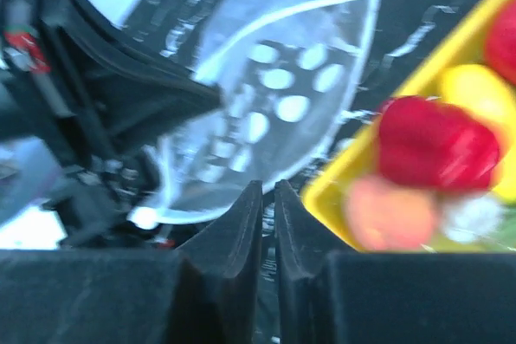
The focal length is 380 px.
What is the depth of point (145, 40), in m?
0.55
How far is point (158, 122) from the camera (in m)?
0.24
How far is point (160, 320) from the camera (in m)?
0.04
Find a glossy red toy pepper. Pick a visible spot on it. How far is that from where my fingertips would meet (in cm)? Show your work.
Where the fingertips would meet: pixel (252, 184), depth ≈ 14.9 cm
Glossy red toy pepper: pixel (438, 148), depth ≈ 24.5 cm
Ahead = object depth − fingertip depth = 24.5 − 14.9 = 9.6 cm
Right of the fingertips ≈ 11.6 cm
Down from the fingertips ≈ -1.2 cm
Total distance = √(ahead² + right² + down²) = √(9.6² + 11.6² + (-1.2)²) = 15.1 cm
